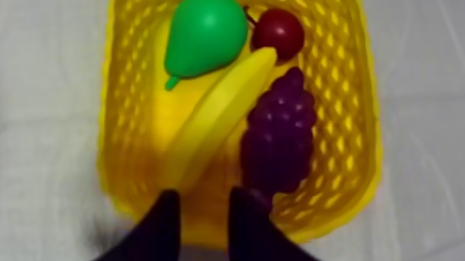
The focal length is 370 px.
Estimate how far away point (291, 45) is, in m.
0.30
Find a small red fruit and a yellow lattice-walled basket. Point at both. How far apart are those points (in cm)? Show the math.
Small red fruit: pixel (279, 31), depth ≈ 29.6 cm
Yellow lattice-walled basket: pixel (363, 82), depth ≈ 24.2 cm
Difference across the image ≈ 6.9 cm
Depth difference = 29.6 - 24.2 = 5.4 cm
Distance = √(difference across the image² + depth difference²) = √(6.9² + 5.4²) = 8.8 cm
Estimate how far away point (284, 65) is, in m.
0.33
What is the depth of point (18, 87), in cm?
30.7
